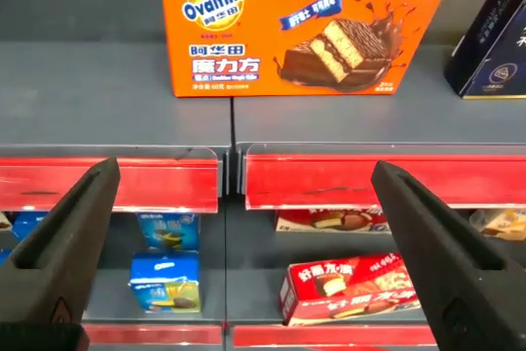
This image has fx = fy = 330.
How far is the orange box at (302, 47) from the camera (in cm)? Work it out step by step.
Physical span ≈ 18.0 cm
Endpoints: (168, 47), (416, 47)
Apparent span = 416 − 168 = 248 px
Distance = focal length × physical span ÷ apparent span = 330 × 18.0 ÷ 248 = 24.0 cm
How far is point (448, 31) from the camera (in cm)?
33.3
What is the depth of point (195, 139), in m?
0.24
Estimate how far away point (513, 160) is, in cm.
23.5
